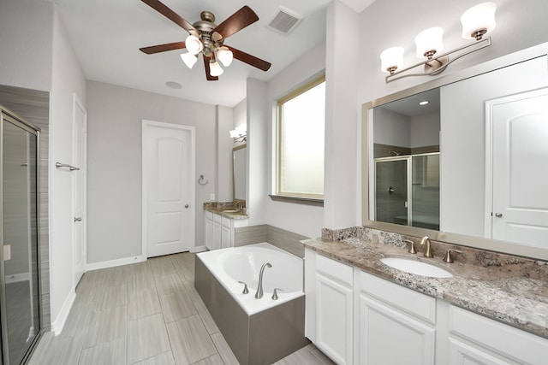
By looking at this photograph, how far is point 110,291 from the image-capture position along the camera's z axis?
2486 mm

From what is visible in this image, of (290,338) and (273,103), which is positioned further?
(273,103)

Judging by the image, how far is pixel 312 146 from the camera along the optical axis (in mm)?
2463

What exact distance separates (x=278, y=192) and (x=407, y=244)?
5.69ft

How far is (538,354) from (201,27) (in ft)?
8.70

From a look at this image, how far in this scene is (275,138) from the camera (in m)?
3.00

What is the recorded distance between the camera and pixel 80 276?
274 cm

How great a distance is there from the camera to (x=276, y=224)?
2.91 metres

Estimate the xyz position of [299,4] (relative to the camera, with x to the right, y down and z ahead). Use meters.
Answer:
(0.21, -1.48, 1.78)

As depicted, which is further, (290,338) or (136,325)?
(136,325)

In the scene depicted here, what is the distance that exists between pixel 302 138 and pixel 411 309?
1968 mm

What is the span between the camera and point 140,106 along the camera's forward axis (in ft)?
11.2

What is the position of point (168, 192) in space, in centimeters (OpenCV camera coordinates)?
(-182, 18, 366)

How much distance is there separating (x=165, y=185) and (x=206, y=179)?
2.26 feet

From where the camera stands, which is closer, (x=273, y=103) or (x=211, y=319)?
(x=211, y=319)

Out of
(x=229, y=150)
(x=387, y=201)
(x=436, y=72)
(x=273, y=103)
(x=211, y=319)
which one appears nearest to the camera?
(x=436, y=72)

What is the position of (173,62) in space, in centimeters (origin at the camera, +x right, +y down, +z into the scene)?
(-125, -149, 266)

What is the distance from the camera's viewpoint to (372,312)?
1214 mm

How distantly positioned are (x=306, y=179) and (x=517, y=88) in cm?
175

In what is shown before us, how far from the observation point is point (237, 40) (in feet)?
7.38

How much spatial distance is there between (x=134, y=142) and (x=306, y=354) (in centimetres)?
359

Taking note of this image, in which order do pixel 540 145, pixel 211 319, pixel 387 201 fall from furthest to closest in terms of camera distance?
pixel 211 319, pixel 387 201, pixel 540 145

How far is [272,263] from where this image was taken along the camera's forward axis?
2.62 m
